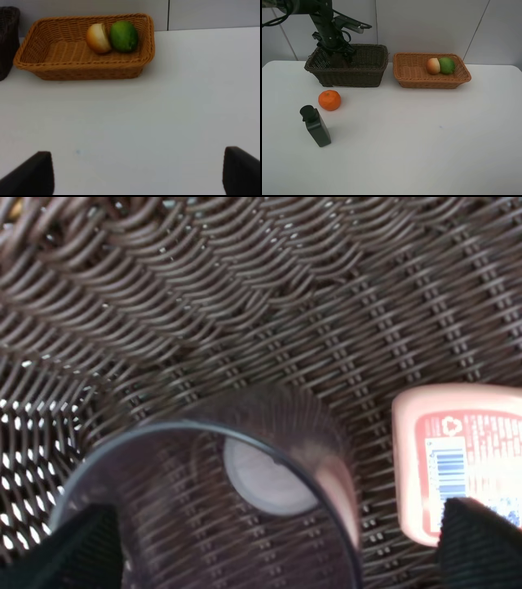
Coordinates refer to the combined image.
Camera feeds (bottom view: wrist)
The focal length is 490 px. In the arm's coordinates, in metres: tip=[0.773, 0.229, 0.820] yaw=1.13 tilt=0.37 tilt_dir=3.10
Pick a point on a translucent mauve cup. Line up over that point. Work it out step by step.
Translucent mauve cup: at (221, 506)
Spot straight below the gripper: (300, 457)
Offset right in the image: about -0.032 m
Offset up in the image: about -0.021 m
Image right, in the arm's axes = (cos(yaw), sin(yaw)) = (cos(1.13), sin(1.13)) = (0.427, 0.904)
Image up, in the arm's axes = (-sin(yaw), cos(yaw)) = (-0.904, 0.427)
Move = offset right * image right + offset up * image up = -0.032 * (0.427, 0.904) + (-0.021) * (-0.904, 0.427) = (0.005, -0.038) m
Goal = tip + move = (0.773, 0.229) + (0.005, -0.038) = (0.778, 0.191) m
Length of the move = sqrt(0.005^2 + (-0.038)^2) = 0.038 m
Already lined up (within 0.02 m)? 0.038 >= 0.02, so no
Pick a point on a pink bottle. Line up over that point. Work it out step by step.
Pink bottle: at (457, 458)
Spot straight below the gripper: (300, 457)
Offset right in the image: about 0.053 m
Offset up in the image: about 0.007 m
Image right, in the arm's axes = (cos(yaw), sin(yaw)) = (cos(1.13), sin(1.13)) = (0.427, 0.904)
Image up, in the arm's axes = (-sin(yaw), cos(yaw)) = (-0.904, 0.427)
Move = offset right * image right + offset up * image up = 0.053 * (0.427, 0.904) + 0.007 * (-0.904, 0.427) = (0.016, 0.051) m
Goal = tip + move = (0.773, 0.229) + (0.016, 0.051) = (0.789, 0.280) m
Length of the move = sqrt(0.016^2 + 0.051^2) = 0.053 m
Already lined up (within 0.02 m)? 0.053 >= 0.02, so no
